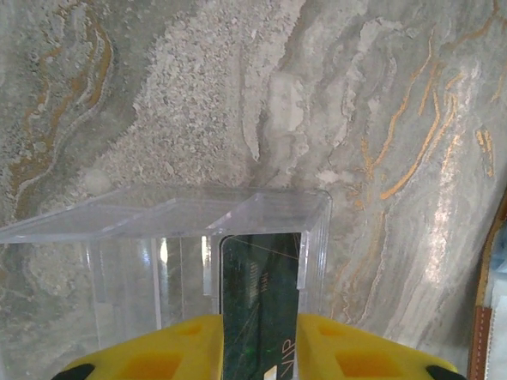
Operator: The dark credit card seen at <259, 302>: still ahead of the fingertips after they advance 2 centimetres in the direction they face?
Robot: yes
